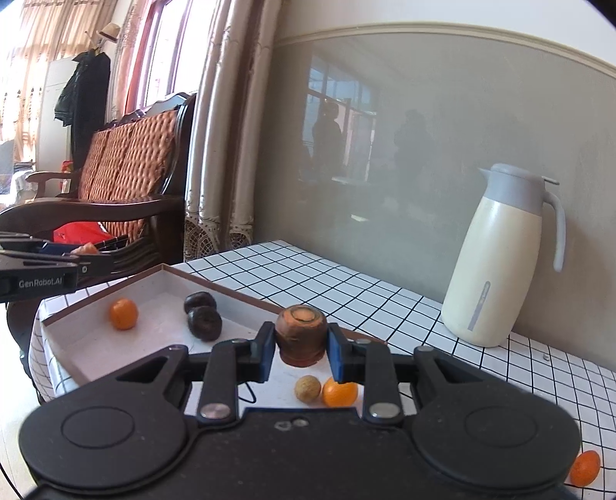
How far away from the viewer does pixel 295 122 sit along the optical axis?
660 mm

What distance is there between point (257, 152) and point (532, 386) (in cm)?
75.5

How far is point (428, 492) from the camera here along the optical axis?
0.03m

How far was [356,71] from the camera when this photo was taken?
53.3 cm

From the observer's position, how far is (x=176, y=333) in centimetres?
32.3

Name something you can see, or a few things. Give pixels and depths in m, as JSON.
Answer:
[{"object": "tan fruit", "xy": [307, 389], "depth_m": 0.252}]

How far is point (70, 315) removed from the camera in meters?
0.25

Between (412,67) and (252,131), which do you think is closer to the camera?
(412,67)

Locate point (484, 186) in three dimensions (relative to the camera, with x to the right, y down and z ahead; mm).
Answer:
(332, -138, 433)

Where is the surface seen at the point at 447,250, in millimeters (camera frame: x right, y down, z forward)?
(278, -24, 503)

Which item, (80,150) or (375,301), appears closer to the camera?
(375,301)

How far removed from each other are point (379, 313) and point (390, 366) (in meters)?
0.39

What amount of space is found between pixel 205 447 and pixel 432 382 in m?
0.06

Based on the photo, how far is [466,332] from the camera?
38.0cm

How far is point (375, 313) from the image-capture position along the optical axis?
0.45 metres

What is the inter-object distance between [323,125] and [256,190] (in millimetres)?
270

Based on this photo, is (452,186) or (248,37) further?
(248,37)

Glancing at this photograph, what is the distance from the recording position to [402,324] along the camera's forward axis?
42.7cm
